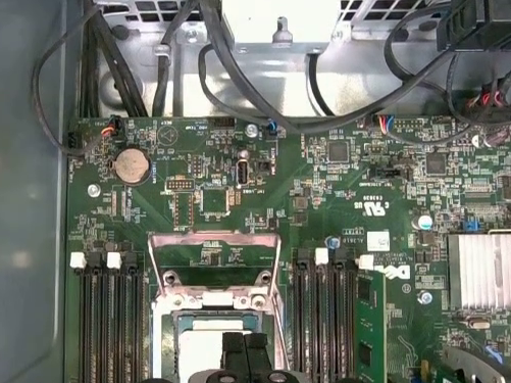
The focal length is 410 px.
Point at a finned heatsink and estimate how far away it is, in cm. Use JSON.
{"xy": [493, 267], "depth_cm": 22.6}
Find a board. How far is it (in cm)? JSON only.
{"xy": [348, 187], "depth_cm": 24.0}
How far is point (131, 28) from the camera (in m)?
0.26
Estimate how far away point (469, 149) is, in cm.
24.1
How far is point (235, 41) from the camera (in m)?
0.16
